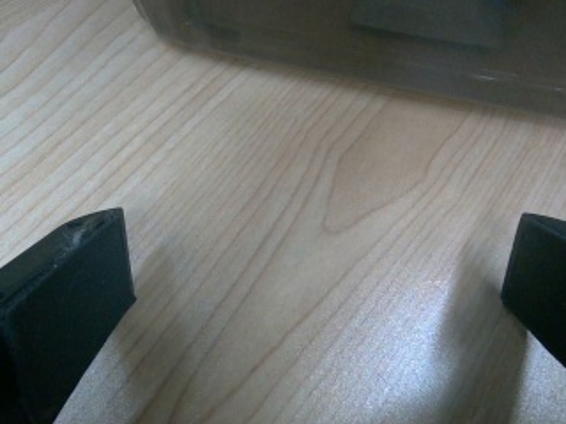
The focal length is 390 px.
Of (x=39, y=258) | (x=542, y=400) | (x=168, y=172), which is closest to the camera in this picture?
(x=39, y=258)

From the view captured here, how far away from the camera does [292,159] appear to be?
0.367 feet

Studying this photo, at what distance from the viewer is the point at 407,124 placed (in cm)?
11.8

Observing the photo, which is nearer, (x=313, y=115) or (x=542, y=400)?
(x=542, y=400)

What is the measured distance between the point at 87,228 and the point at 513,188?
0.11 meters

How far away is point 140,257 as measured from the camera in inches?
3.89

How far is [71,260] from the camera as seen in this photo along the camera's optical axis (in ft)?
0.21

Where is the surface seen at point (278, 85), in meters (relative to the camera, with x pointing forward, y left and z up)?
(0.124, 0.001, 0.041)

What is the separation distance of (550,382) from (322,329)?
0.174 feet

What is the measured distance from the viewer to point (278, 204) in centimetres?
10.6

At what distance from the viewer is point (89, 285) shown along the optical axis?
2.75 inches

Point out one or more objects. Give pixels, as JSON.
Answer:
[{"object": "box wall", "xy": [402, 43]}]

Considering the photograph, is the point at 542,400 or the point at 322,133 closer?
the point at 542,400

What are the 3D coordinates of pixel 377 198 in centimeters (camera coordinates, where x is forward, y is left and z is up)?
(10.7, -2.6, 0.4)

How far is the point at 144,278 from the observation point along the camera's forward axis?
96 mm

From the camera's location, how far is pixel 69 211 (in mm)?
104

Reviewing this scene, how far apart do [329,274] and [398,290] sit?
0.057 ft

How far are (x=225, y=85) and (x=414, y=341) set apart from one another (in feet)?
0.31
